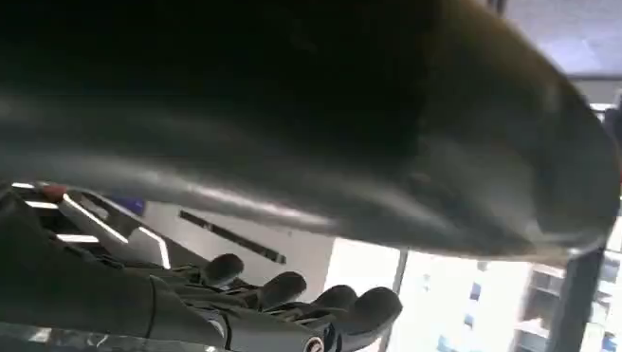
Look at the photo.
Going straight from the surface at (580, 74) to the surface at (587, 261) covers 4.2 feet.
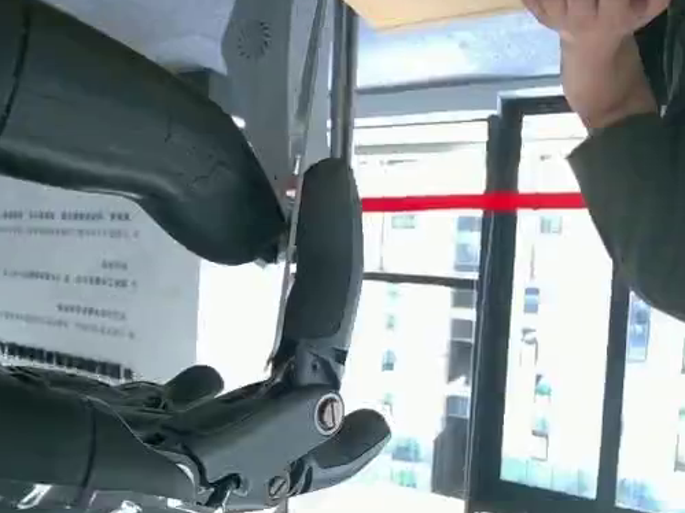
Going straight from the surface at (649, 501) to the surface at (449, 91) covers 8.2 feet.
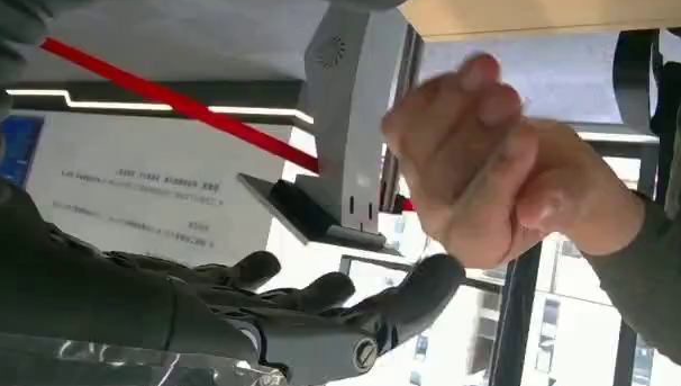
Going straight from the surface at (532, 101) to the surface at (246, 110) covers 6.5 feet.
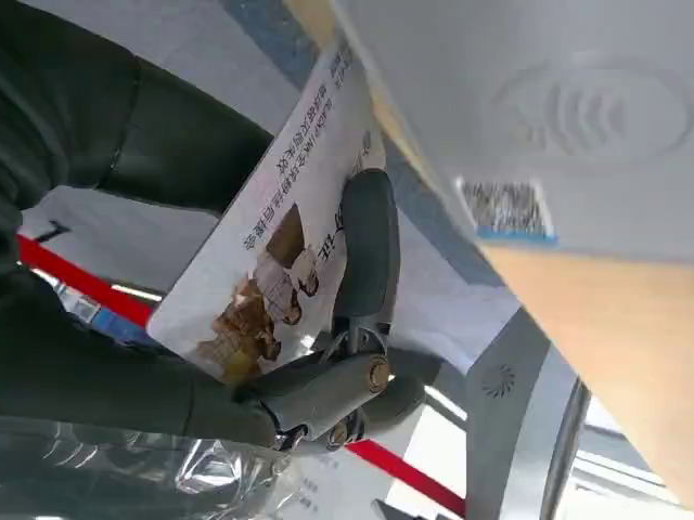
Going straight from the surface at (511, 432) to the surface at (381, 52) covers 3.9 feet.
